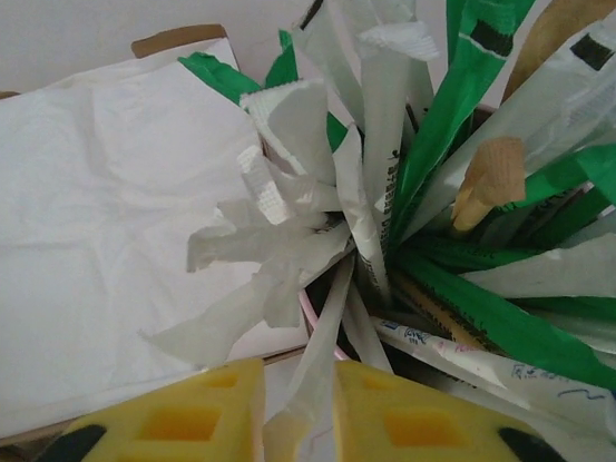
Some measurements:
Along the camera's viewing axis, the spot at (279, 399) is 284 mm out.
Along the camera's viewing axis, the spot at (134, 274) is 261 mm out.
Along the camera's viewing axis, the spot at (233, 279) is 260 mm out.
